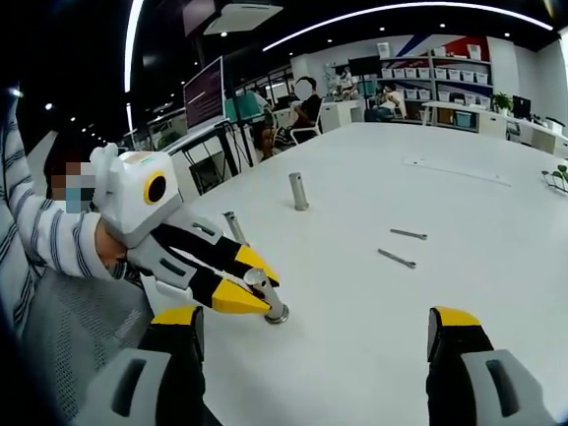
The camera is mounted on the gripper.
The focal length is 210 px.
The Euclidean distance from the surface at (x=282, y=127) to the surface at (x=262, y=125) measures 31 centimeters.
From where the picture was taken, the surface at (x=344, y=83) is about 377 centimeters away.
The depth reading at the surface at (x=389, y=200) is 32 centimeters.
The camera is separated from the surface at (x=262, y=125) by 235 centimeters.
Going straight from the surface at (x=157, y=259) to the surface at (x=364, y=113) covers 410 centimeters.
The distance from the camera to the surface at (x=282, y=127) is 218 centimeters.
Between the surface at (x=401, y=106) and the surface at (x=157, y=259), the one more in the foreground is the surface at (x=157, y=259).
